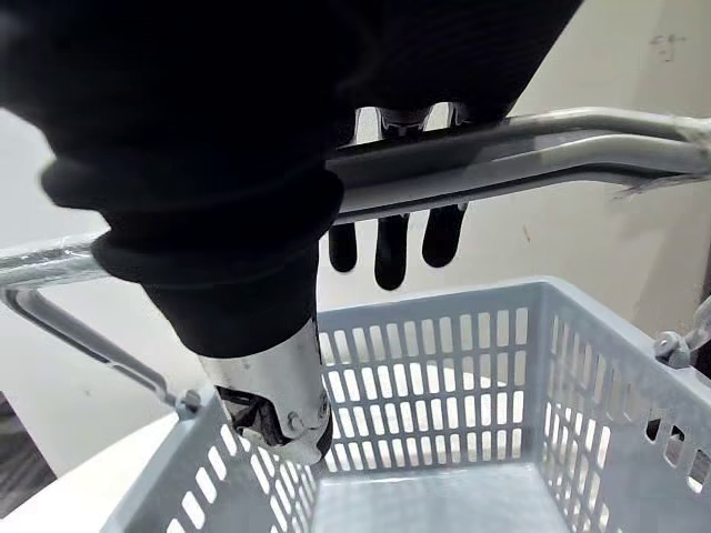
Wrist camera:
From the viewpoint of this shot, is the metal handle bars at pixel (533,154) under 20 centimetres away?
yes

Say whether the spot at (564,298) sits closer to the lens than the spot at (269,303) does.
no

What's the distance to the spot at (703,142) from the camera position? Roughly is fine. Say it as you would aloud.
seven centimetres

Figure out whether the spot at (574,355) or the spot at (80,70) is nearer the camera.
the spot at (80,70)

